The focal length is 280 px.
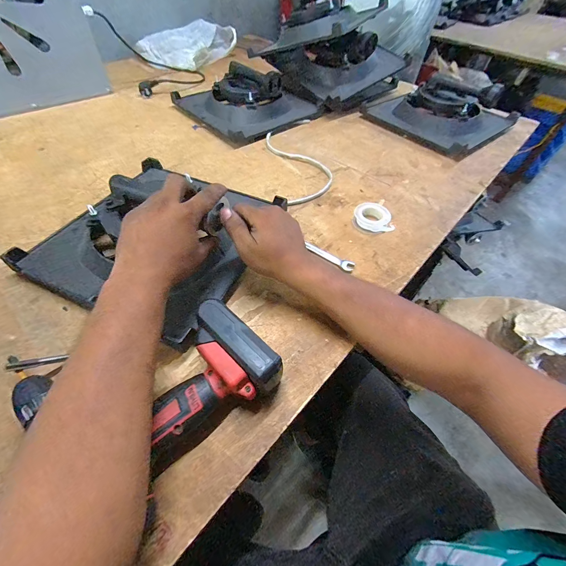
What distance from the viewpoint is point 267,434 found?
0.282 metres

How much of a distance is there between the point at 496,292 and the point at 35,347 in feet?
6.153

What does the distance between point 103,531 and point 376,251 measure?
0.433 metres

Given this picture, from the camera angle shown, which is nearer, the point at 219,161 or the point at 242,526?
the point at 219,161

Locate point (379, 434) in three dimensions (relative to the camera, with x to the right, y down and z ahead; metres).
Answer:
(0.163, 0.255, 0.463)

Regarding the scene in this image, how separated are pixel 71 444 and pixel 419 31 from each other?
1.294 meters

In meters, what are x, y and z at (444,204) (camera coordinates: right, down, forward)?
(0.313, -0.153, 0.535)

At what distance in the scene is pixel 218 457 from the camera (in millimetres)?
268

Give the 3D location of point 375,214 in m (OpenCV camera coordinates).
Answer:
(0.162, -0.120, 0.486)

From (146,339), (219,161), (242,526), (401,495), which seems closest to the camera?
(146,339)

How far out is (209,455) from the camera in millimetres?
269

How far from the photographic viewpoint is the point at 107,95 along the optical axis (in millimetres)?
796

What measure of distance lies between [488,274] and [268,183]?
1.541 m

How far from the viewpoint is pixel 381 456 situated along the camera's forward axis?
0.448 m

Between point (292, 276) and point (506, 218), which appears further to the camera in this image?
point (506, 218)

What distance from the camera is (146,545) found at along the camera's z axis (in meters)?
0.228

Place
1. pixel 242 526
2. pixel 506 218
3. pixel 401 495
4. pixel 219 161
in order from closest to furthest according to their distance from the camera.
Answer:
pixel 401 495 → pixel 219 161 → pixel 242 526 → pixel 506 218

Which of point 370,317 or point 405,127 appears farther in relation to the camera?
point 405,127

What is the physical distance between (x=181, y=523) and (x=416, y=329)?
0.288 m

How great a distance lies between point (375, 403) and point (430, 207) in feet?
1.238

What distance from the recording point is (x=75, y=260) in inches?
15.54

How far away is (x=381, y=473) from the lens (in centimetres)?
43.6

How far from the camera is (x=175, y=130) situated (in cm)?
68.1
